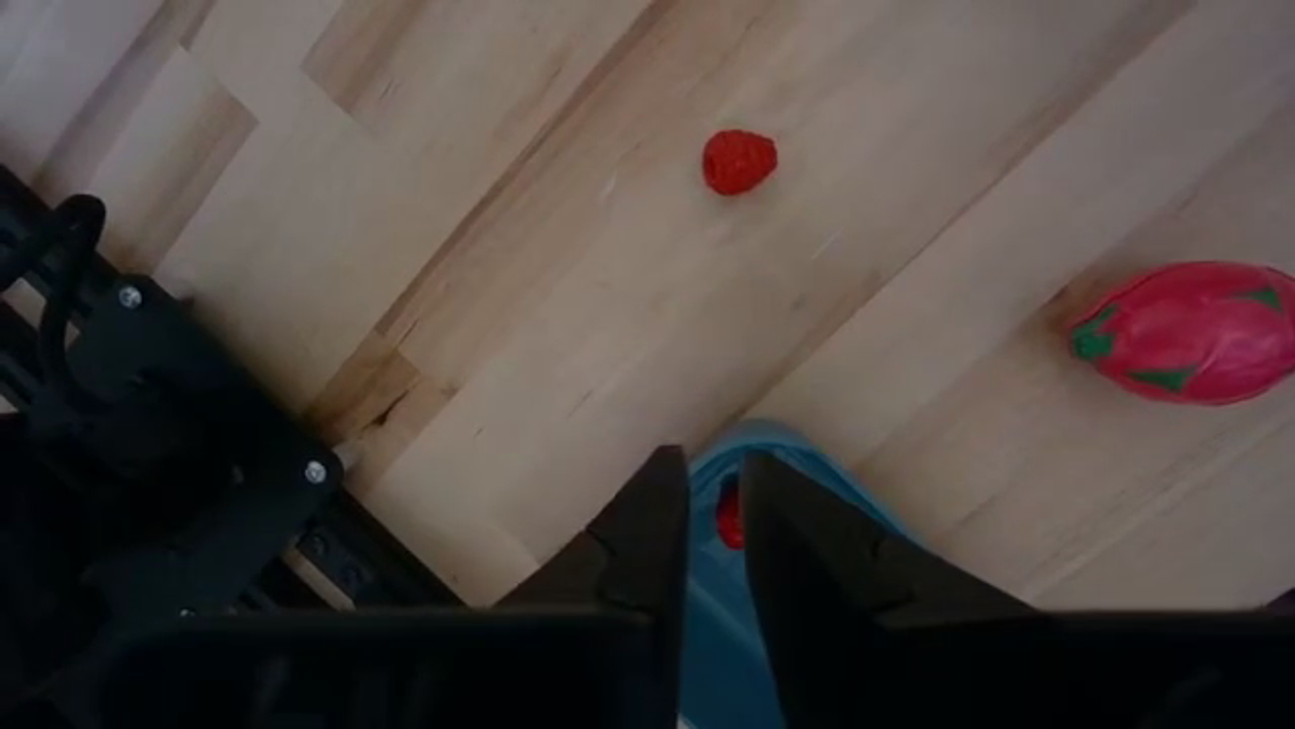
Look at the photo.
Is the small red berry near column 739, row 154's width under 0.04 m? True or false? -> true
